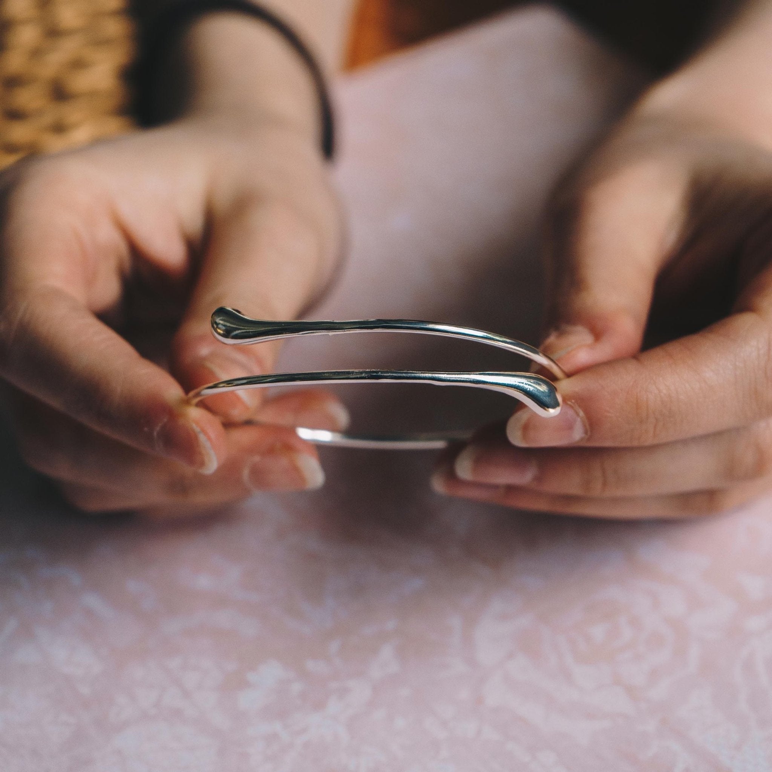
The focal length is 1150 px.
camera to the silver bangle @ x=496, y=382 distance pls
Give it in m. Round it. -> I'd estimate 0.19 m.
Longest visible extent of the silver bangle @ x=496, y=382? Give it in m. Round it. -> 0.06 m, roughly.
